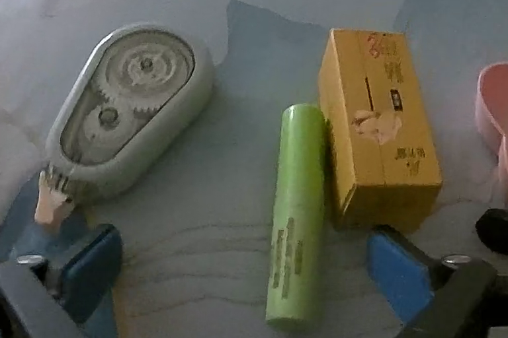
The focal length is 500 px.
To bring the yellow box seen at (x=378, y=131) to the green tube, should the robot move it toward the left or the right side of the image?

left

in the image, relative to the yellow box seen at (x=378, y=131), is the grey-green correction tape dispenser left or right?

left

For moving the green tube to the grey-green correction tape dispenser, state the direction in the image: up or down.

up

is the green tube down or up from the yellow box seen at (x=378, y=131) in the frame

down

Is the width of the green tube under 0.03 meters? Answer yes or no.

Yes.

